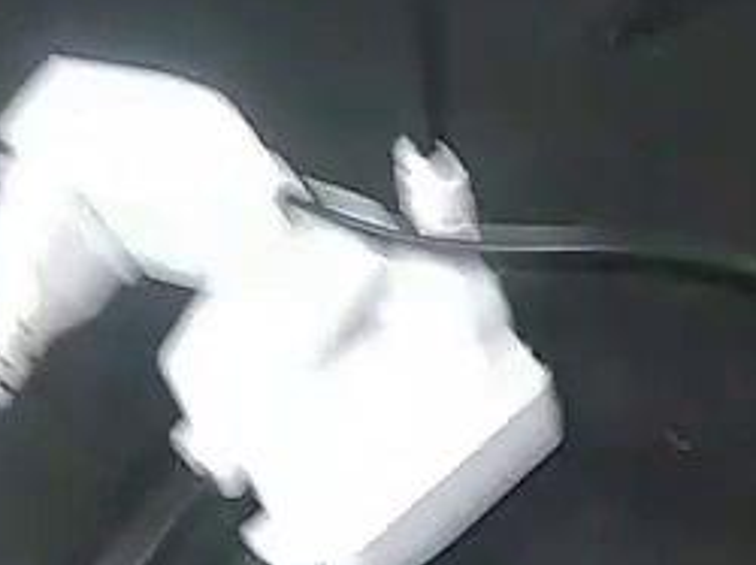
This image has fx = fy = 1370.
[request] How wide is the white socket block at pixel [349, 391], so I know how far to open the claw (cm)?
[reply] Just about 6.0 centimetres.
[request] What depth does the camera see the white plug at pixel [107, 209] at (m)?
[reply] Maybe 0.244 metres.
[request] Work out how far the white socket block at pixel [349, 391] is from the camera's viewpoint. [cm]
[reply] I'd say 23.7 centimetres.
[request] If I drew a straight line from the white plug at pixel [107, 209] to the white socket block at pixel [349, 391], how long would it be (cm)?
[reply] Roughly 5.5 centimetres in a straight line.
